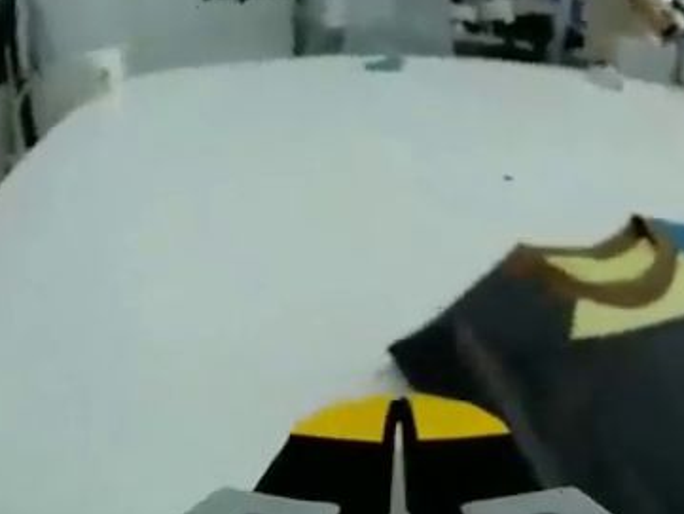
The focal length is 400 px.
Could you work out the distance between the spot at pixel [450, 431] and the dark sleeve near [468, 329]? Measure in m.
0.097
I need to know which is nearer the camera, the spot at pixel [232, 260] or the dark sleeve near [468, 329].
dark sleeve near [468, 329]
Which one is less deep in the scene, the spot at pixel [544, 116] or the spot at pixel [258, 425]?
spot at pixel [258, 425]
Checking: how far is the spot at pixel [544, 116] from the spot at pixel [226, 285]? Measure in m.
0.489
